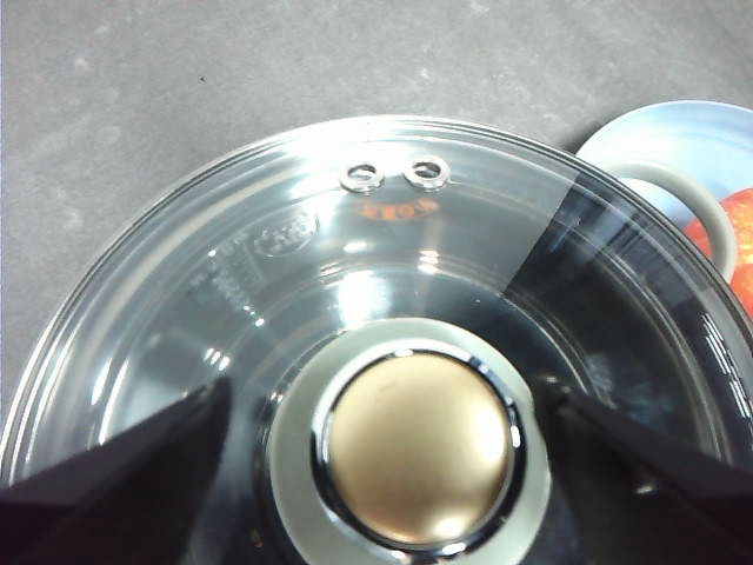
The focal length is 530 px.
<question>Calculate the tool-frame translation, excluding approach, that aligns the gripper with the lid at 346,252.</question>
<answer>16 mm left, then 8 mm up</answer>
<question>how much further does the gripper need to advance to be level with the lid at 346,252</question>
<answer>90 mm</answer>
